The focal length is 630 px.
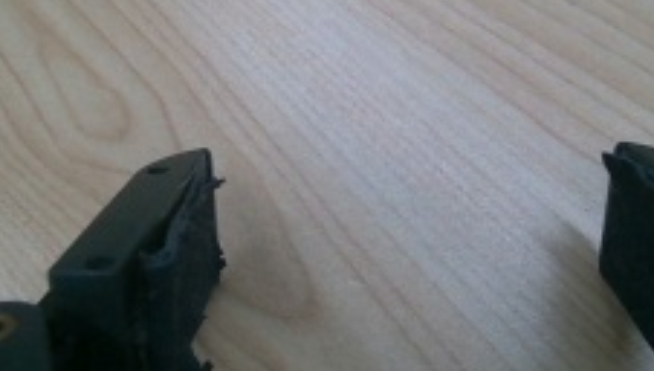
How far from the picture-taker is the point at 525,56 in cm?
12.5

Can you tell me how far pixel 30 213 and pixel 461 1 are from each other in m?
0.095

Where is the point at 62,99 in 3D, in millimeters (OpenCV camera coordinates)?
(-52, -17, 126)

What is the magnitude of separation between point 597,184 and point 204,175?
7.0 cm

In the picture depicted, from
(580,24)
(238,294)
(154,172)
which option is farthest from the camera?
(580,24)

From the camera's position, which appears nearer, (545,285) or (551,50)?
(545,285)

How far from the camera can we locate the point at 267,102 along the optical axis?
0.404 feet

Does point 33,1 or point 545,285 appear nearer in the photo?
point 545,285

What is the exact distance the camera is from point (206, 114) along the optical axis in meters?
0.123

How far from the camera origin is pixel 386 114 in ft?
0.396

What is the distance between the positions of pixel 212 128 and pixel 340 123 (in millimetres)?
24

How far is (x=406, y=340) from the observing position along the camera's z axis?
102 millimetres

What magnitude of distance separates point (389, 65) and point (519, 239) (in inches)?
1.70

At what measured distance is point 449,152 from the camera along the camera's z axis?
0.381ft

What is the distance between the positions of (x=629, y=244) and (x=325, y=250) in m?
0.048

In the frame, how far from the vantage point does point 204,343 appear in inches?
4.06

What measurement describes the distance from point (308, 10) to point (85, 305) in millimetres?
89

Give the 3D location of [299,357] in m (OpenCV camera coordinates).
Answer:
(-0.004, 0.027, 0.101)

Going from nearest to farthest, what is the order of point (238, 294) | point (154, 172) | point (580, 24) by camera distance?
point (154, 172), point (238, 294), point (580, 24)

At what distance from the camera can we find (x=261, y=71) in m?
0.127

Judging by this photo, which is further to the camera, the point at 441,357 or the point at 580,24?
the point at 580,24

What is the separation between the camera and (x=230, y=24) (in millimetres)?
133

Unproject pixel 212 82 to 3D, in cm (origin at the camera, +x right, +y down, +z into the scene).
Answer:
(-2.3, -2.1, 12.6)
